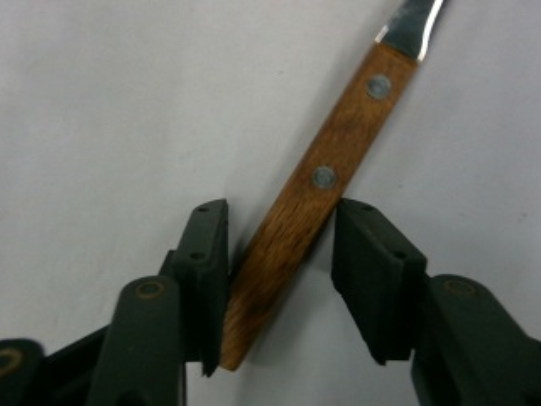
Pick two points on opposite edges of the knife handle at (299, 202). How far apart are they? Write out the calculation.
True span ≈ 1.4 cm
Endpoints: (281, 191), (326, 218)
Span in the image = √((326 - 281)² + (218 - 191)²) = 52 px
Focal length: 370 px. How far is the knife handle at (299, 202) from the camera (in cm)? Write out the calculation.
Depth = focal length · true span / span in the image = 370 · 1.4 / 52 = 10.0 cm
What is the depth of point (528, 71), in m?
0.10
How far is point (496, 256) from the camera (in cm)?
10.6
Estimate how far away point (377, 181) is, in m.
0.11
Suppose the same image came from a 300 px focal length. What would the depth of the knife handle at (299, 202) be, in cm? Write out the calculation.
Depth = focal length · true span / span in the image = 300 · 1.4 / 52 = 8.1 cm
